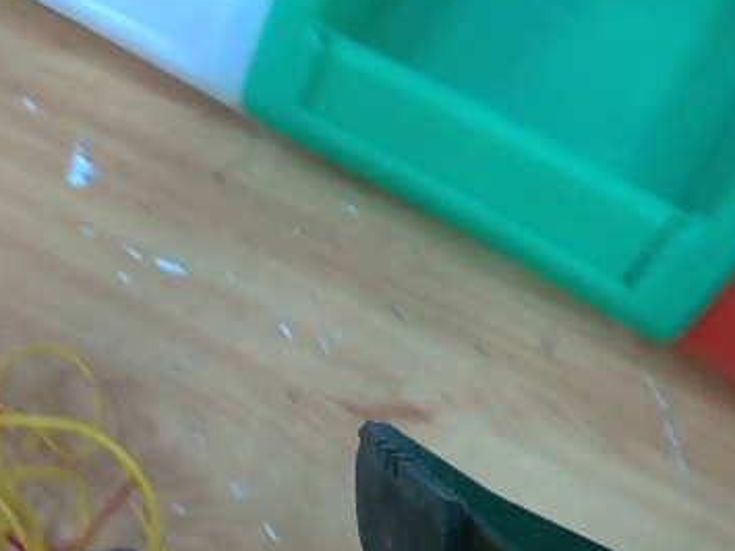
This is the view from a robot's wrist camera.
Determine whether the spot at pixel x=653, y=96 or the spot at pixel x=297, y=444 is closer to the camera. spot at pixel x=297, y=444
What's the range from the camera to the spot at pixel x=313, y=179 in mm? 265
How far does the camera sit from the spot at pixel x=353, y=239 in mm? 259
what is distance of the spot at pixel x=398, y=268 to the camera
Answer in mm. 258
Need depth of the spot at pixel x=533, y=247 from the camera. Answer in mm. 229
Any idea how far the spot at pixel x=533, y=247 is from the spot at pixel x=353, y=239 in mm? 53
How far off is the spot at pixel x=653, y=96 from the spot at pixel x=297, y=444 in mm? 143
